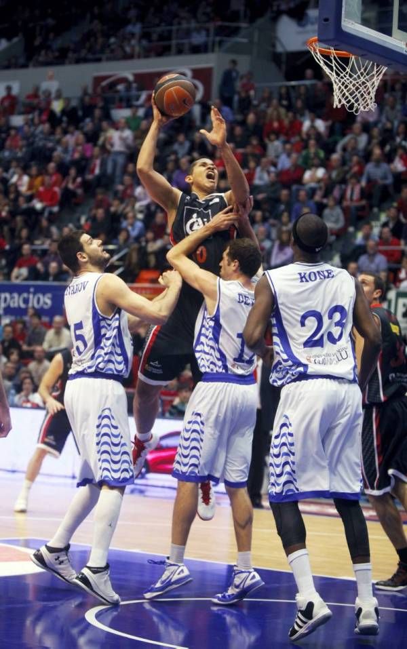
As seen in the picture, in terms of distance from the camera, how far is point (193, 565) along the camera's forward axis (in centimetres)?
748

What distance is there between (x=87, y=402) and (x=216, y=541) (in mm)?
3301

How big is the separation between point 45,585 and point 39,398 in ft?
25.7

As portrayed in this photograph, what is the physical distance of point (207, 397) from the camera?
20.4 ft

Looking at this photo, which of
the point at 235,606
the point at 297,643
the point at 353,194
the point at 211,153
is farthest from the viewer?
the point at 211,153

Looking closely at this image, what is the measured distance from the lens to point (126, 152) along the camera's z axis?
20797 millimetres

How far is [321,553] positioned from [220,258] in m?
3.07

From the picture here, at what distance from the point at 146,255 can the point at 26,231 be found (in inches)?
152

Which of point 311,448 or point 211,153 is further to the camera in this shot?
point 211,153

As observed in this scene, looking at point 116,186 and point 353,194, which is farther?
point 116,186

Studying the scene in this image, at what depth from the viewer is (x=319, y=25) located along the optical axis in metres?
6.14

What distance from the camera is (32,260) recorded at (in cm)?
1866

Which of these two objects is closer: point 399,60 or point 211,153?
point 399,60

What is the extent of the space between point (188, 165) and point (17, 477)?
7715 millimetres

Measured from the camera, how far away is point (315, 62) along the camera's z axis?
21844mm

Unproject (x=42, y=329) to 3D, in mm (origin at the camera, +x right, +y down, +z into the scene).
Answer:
(-2656, 78, 16344)

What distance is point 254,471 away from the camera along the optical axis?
11.4 m

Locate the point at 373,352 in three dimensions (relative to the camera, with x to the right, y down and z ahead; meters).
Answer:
(0.96, 0.16, 5.59)

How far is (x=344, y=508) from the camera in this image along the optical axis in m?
5.38

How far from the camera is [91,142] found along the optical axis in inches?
861

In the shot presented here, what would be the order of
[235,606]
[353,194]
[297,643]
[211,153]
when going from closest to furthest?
[297,643] → [235,606] → [353,194] → [211,153]

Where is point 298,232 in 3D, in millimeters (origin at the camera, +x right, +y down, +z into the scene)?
(525, -504, 5461)

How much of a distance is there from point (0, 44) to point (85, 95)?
6.05 metres
